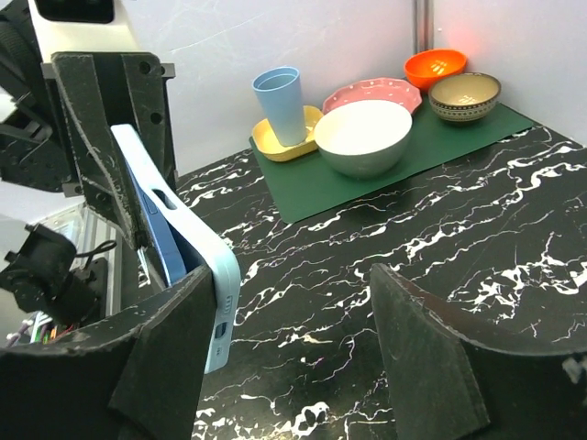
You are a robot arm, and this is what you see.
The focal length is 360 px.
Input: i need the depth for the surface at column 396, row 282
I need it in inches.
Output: Roughly 4.6in.
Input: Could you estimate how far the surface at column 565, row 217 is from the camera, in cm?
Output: Roughly 45.6cm.
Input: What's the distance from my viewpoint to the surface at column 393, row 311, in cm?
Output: Roughly 11.4cm.
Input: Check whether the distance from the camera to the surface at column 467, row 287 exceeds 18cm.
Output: Yes.
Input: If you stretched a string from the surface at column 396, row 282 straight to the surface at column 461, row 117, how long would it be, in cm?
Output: Roughly 56.7cm.
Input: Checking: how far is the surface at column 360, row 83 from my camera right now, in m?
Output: Roughly 0.776m.
